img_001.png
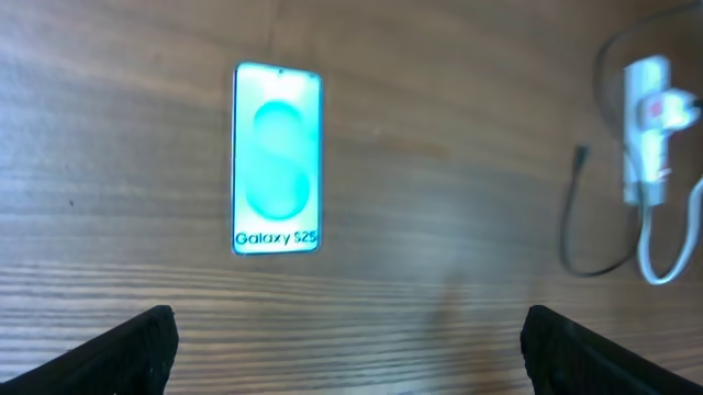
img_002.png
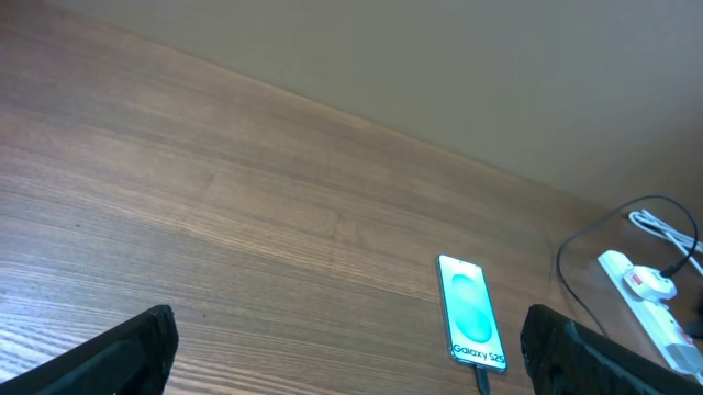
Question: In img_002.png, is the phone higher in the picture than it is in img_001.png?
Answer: No

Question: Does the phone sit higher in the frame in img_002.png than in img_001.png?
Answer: No

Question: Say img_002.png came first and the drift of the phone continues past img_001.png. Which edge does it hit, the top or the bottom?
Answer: The top

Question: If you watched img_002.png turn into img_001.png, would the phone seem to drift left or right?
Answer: Left

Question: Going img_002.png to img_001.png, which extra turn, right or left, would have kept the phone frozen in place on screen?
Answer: Left

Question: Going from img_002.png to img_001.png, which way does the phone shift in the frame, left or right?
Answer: Left

